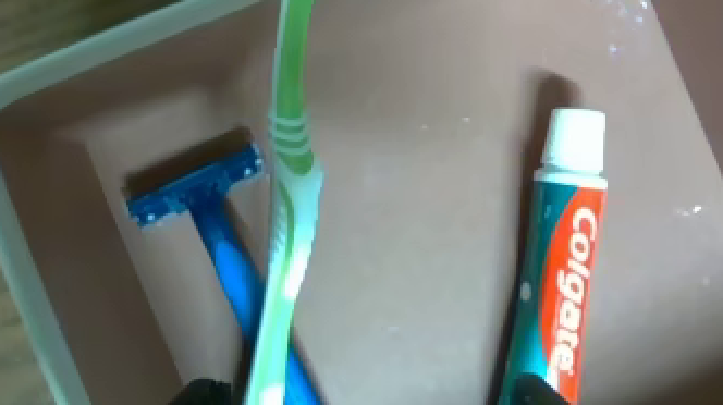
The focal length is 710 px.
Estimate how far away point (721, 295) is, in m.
0.231
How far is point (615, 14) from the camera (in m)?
0.232
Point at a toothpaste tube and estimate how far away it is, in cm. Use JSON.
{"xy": [571, 186], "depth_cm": 20.5}
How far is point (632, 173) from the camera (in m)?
0.230
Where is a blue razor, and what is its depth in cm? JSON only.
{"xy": [194, 194], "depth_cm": 20.3}
